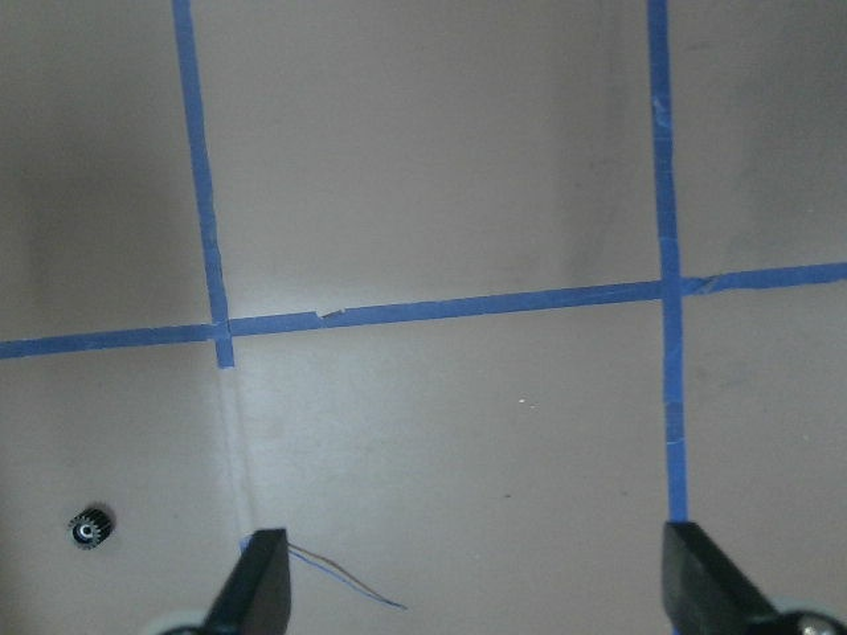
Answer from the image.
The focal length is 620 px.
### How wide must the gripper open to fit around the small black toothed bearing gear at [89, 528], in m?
0.024 m

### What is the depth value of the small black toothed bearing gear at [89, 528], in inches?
14.4 in

